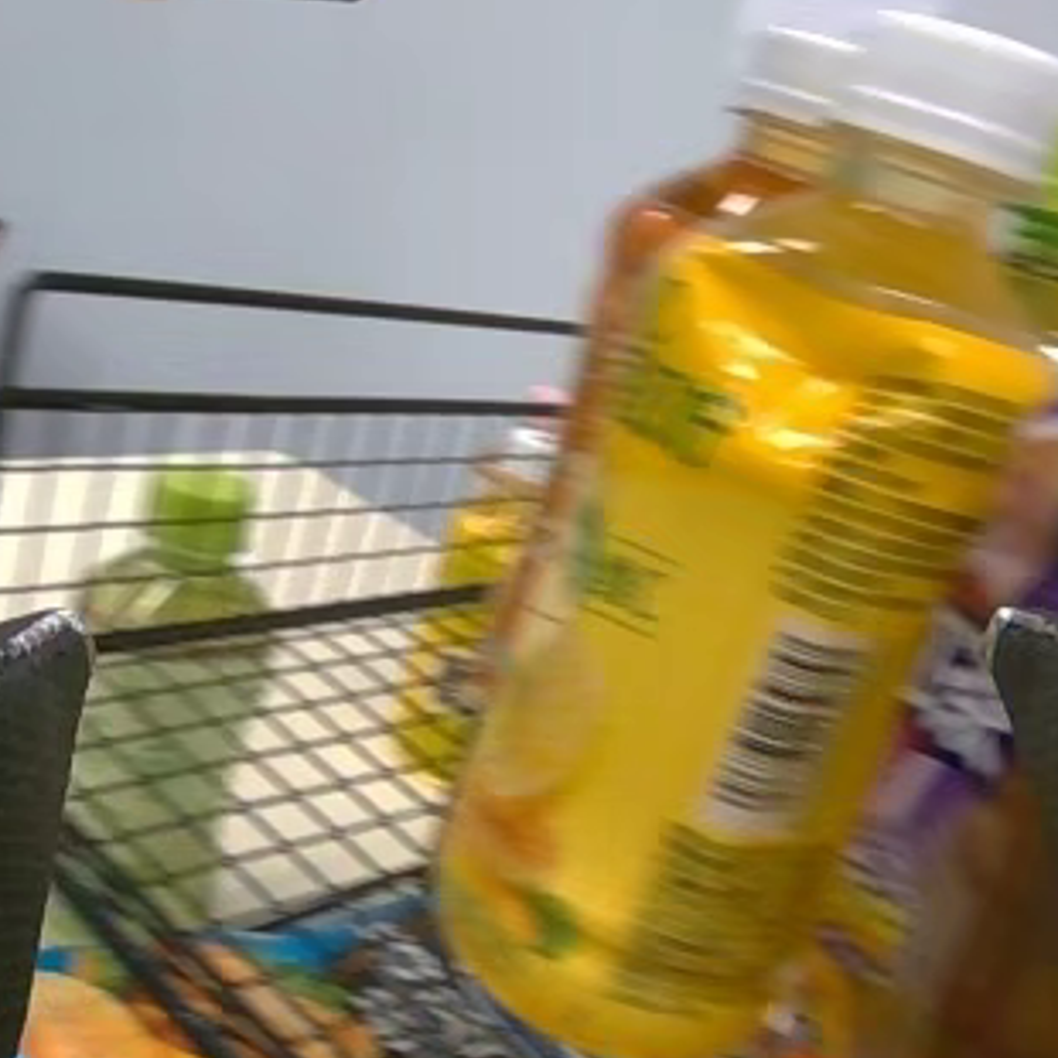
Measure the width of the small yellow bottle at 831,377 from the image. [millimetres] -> I'd estimate 51 millimetres.
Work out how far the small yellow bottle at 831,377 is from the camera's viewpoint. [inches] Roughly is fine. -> Roughly 7 inches.
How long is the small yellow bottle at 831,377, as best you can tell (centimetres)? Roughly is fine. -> I'd guess 15 centimetres.
